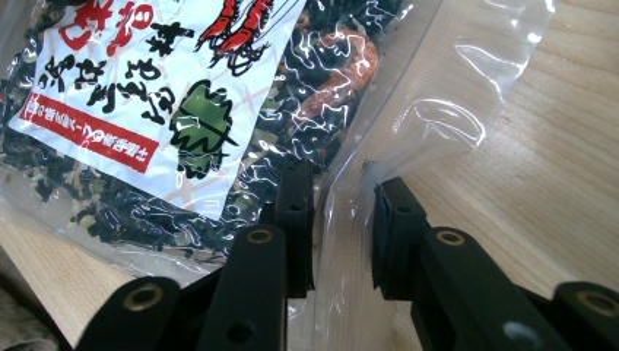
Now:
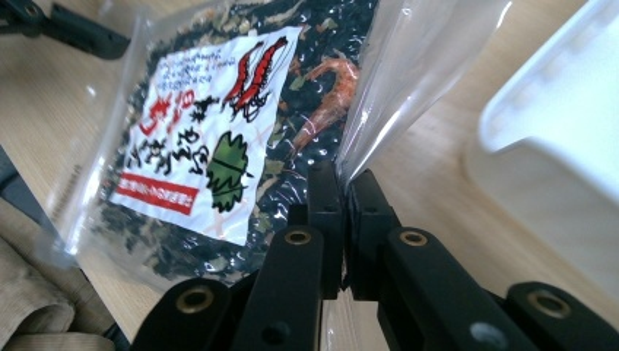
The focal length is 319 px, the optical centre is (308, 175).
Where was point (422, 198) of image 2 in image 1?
[557, 158]
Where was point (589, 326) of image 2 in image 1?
on the gripper
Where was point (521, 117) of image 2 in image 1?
out of view
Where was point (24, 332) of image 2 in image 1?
out of view
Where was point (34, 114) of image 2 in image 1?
out of view
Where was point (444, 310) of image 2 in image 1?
on the gripper
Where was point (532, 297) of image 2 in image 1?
on the gripper
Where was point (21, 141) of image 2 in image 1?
out of view
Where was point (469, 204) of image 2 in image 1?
out of view
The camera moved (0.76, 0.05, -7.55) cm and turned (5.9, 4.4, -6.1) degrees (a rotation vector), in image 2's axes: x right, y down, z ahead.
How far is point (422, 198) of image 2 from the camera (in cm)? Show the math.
Match in image 1: (557, 158)
Lens distortion: small
With the camera's turn undone = (557, 158) rotated by (-5.9, -4.4, 6.1) degrees = (519, 215)
Parallax in x = 519 - 422 = 97 px
Pixels from centre = 519 - 308 = 211 px
Depth = (focal length * move right - pixels from centre * move ahead) / parallax = (319 * 0.76 - 211 * (-7.55)) / 97 = (242.44 - (-1593.05)) / 97 = 1835.49 / 97 = 18.9 cm
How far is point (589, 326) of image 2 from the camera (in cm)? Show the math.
Match in image 1: it moves with the camera, so can't triangulate
Depth ~ 5.1 cm
